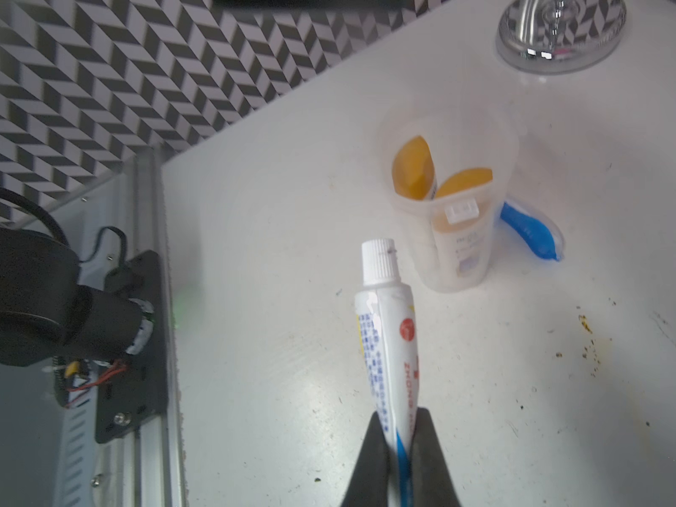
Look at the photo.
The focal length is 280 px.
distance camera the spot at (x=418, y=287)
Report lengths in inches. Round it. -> Roughly 10in
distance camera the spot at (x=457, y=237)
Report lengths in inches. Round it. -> Roughly 7in
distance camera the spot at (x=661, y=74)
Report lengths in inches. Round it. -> Roughly 11in
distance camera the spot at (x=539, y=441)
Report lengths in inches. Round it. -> Roughly 7in
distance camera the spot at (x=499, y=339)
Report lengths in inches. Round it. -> Roughly 9in
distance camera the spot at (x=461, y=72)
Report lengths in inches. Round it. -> Roughly 15in
